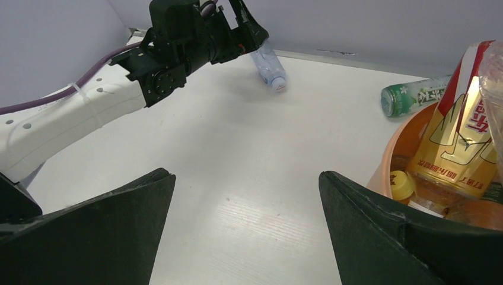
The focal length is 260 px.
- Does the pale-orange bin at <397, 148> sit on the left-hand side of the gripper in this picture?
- No.
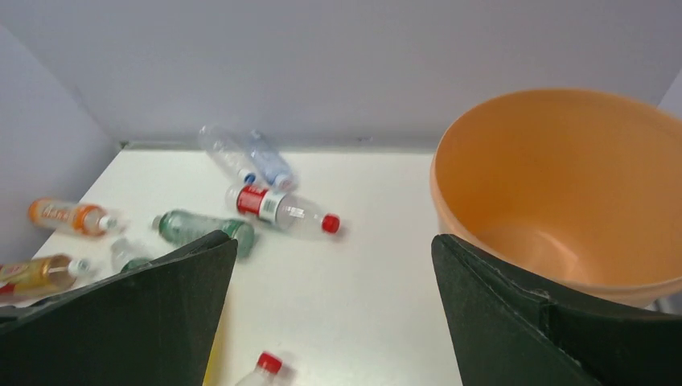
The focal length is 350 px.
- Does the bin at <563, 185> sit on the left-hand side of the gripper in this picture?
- No.
